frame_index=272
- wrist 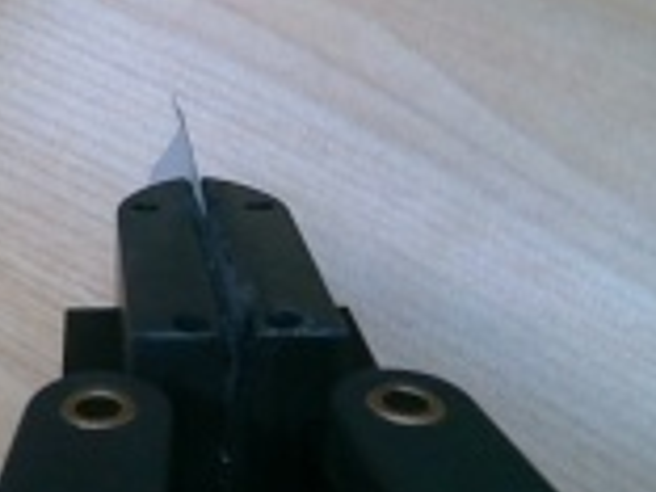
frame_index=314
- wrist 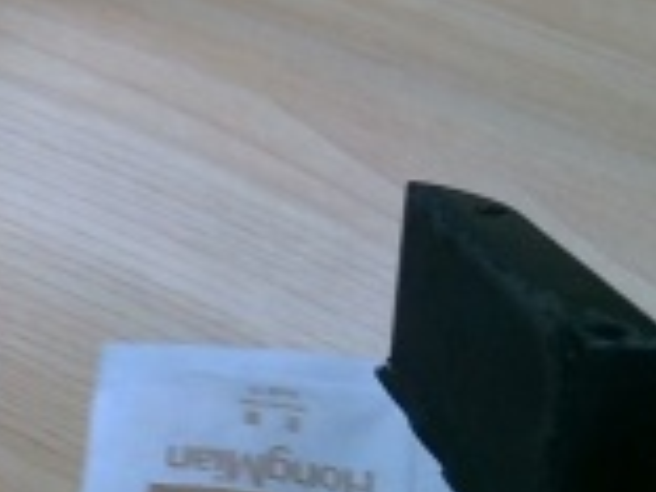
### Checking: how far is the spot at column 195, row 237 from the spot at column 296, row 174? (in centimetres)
Just about 2.7 cm.

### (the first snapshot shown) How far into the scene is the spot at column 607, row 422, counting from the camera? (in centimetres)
Roughly 17.0 cm from the viewpoint.

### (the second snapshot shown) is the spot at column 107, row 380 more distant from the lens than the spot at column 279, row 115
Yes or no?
No.

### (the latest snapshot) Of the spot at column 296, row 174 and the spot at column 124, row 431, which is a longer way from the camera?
the spot at column 296, row 174

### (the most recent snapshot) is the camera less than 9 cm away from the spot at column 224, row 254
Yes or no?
No.

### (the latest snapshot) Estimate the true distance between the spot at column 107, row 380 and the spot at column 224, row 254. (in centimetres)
About 3.7 cm.

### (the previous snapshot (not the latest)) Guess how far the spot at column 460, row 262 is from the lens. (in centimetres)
About 17.6 cm.

